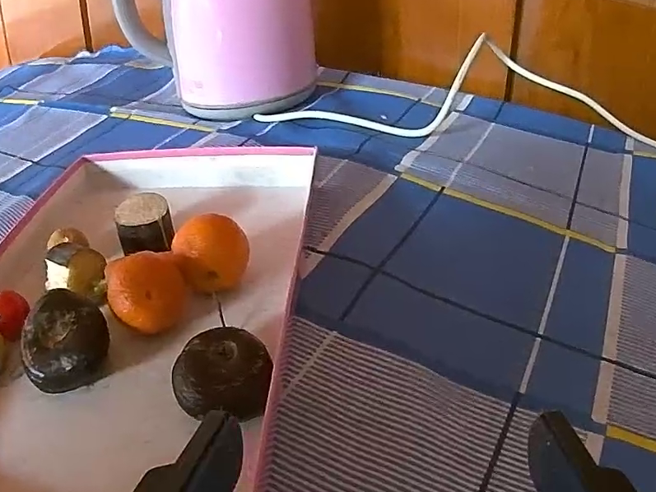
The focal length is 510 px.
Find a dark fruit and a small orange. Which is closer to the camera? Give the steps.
Dark fruit: at (223, 369), depth ≈ 18.9 cm
Small orange: at (210, 246), depth ≈ 23.6 cm
Depths: 18.9 < 23.6
Answer: dark fruit
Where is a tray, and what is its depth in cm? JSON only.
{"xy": [26, 458], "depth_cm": 16.9}
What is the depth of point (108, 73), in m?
0.610
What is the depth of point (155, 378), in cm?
21.1
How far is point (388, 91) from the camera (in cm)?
50.8
